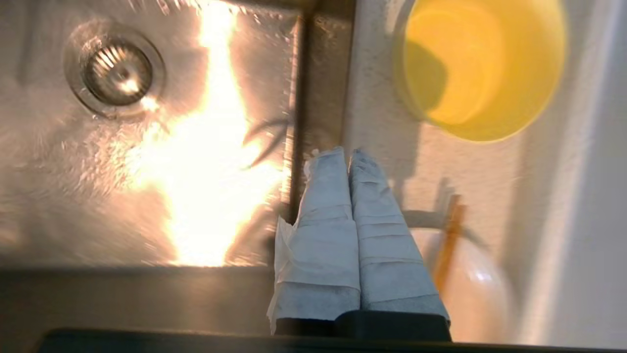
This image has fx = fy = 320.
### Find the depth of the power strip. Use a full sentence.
I can't find the power strip in this picture.

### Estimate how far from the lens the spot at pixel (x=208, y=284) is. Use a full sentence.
The estimated depth of the spot at pixel (x=208, y=284) from the camera is 44.6 centimetres.

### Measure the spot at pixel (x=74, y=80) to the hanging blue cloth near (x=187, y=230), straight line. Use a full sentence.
The camera can't see the hanging blue cloth from here.

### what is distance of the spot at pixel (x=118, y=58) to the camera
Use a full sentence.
In camera coordinates, the spot at pixel (x=118, y=58) has a depth of 40.6 centimetres.

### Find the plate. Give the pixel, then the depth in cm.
(x=465, y=285), 28.7 centimetres

